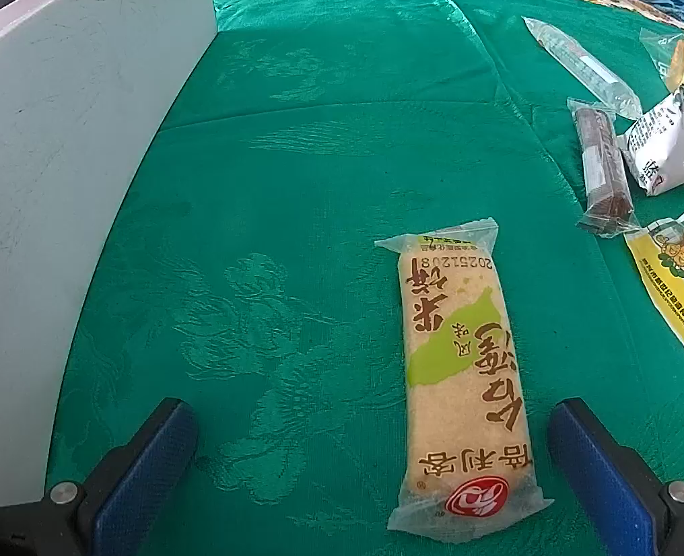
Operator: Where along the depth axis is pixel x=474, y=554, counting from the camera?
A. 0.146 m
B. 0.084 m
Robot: B
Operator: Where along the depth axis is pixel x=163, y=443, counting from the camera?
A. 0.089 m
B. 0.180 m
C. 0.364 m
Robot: A
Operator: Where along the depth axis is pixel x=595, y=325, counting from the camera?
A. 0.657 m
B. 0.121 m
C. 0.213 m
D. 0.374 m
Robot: B
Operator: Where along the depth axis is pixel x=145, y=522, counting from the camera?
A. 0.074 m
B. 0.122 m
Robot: A
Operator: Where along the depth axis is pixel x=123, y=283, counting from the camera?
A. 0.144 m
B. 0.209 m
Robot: A
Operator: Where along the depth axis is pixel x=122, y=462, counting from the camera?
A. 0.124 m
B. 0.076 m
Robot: B
